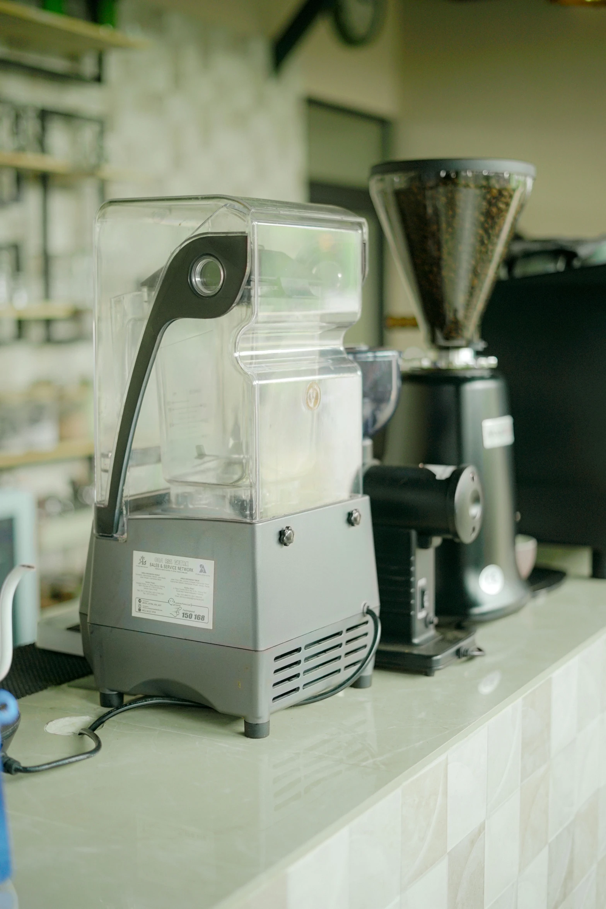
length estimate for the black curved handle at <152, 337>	0.27 metres
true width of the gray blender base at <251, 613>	0.26 metres
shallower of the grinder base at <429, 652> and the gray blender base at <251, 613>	the gray blender base
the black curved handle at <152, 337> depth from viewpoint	1.22 metres
